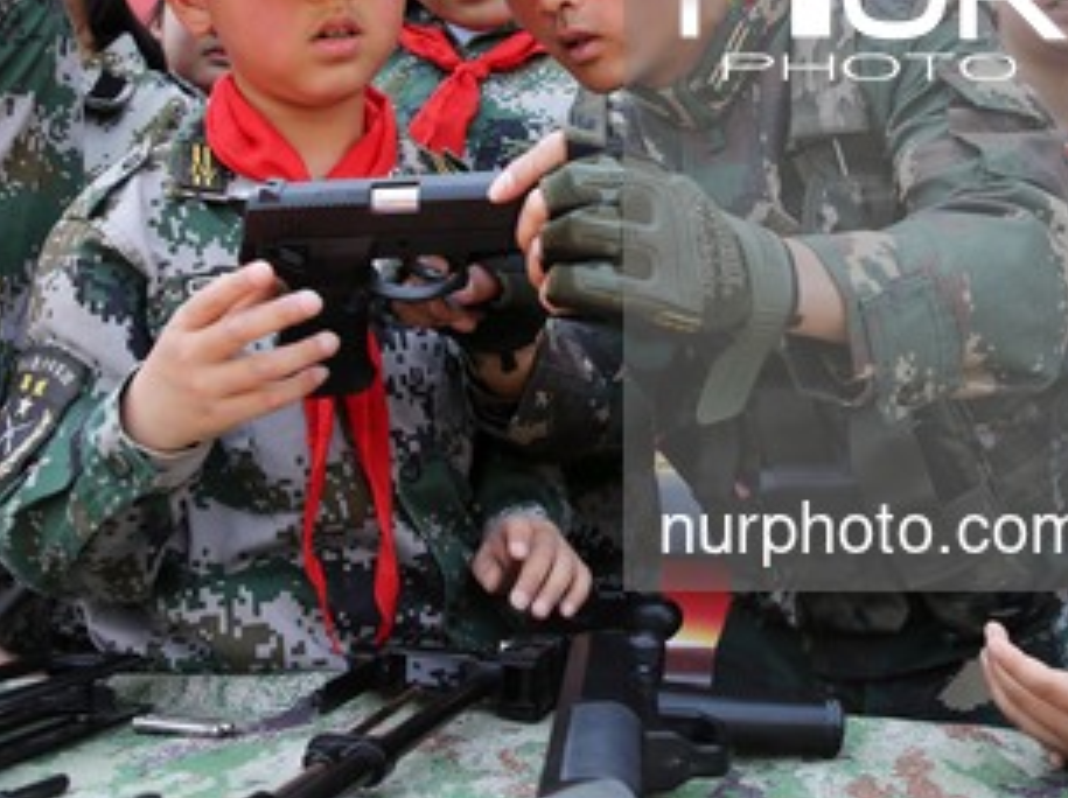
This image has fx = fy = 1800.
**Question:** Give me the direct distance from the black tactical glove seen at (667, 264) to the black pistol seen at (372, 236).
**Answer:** 0.193 m

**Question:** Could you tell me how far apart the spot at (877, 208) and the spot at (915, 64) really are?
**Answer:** 0.085 m

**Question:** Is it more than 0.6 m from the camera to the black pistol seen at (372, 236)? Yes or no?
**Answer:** yes

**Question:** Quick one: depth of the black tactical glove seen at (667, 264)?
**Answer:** 0.978 m

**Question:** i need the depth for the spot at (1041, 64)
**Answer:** 1.008 m

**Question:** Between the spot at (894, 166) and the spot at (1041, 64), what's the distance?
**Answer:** 0.102 m

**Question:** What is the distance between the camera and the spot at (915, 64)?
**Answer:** 1.026 m

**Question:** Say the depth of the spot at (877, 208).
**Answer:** 1.041 m

